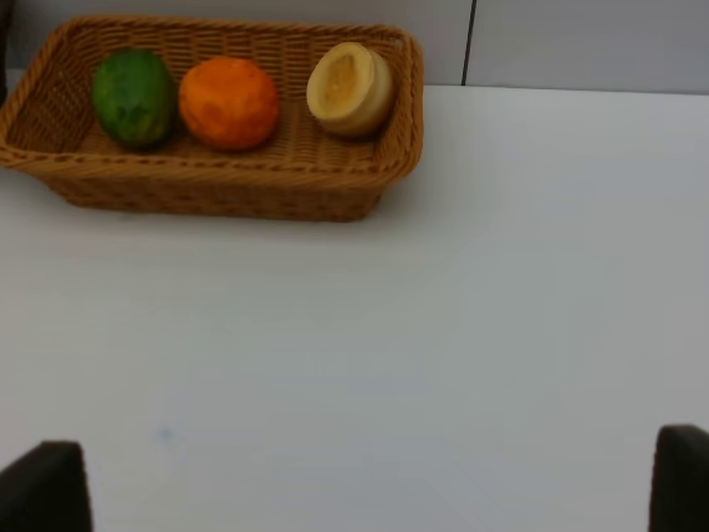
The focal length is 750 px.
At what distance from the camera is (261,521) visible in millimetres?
399

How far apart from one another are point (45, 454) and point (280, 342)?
0.375 meters

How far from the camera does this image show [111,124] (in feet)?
1.857

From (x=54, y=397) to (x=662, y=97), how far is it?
1.811 ft

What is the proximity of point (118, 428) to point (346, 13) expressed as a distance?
39.3 centimetres

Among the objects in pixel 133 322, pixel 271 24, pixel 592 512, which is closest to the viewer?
pixel 592 512

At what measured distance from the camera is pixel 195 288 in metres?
0.516

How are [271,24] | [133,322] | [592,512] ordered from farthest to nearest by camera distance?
[271,24]
[133,322]
[592,512]

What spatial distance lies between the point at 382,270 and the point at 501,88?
253mm

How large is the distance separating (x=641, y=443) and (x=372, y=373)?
0.524 ft

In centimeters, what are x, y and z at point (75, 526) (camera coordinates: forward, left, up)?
(11.3, 4.2, -3.9)

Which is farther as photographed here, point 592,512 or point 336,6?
point 336,6

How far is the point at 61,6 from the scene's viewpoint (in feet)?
2.133

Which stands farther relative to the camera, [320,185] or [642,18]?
[642,18]

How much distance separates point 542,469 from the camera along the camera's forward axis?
1.378ft

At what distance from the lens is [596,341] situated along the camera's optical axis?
1.585ft

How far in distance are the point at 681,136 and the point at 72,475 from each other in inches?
24.55

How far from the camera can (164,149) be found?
1.980 feet

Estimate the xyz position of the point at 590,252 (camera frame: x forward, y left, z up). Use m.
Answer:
(0.539, -0.168, 0.009)

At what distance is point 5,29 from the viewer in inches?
23.13

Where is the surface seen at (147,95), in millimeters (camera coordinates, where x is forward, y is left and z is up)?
(562, 154, 127)

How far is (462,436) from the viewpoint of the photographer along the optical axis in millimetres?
435

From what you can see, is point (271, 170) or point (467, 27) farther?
point (467, 27)
